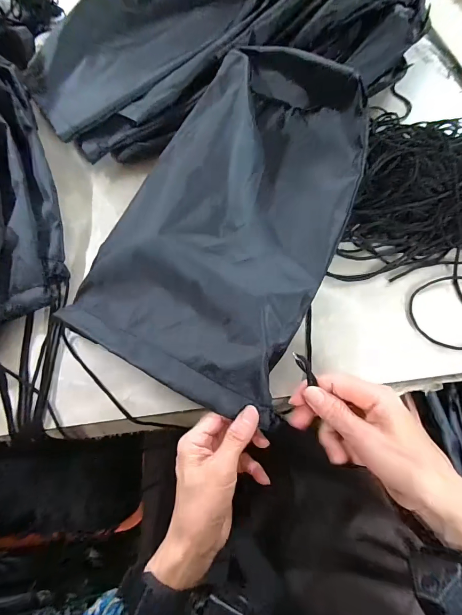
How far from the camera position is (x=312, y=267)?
327 mm

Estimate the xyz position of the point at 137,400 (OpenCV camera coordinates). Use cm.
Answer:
(-10.4, 10.4, 35.2)

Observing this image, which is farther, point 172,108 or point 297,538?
point 172,108

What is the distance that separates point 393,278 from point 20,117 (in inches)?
22.48

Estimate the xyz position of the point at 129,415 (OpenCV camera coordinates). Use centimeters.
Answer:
(-11.1, 11.9, 34.7)

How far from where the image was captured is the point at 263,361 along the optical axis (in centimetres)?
28.4

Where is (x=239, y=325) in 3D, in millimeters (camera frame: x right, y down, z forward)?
(9, 18, 305)

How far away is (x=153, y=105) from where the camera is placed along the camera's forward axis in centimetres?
46.7

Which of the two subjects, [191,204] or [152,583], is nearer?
[152,583]

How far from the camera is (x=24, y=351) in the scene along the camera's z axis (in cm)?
38.4

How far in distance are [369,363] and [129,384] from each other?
10.78 inches

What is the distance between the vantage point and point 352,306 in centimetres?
38.3

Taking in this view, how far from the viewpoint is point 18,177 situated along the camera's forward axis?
0.432m

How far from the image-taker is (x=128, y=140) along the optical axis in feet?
1.555

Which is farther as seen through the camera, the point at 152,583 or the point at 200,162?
the point at 200,162

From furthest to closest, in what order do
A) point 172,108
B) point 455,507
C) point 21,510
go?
point 21,510, point 172,108, point 455,507

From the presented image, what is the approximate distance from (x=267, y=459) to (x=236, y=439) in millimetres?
225

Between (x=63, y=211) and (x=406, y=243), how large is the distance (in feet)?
1.551

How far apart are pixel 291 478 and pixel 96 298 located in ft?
1.196

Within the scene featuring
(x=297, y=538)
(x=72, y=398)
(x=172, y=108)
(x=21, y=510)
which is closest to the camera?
(x=72, y=398)

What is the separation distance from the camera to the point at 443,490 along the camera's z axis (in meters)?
0.218

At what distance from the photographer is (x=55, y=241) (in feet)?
1.379

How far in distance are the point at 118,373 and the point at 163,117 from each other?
38.4cm
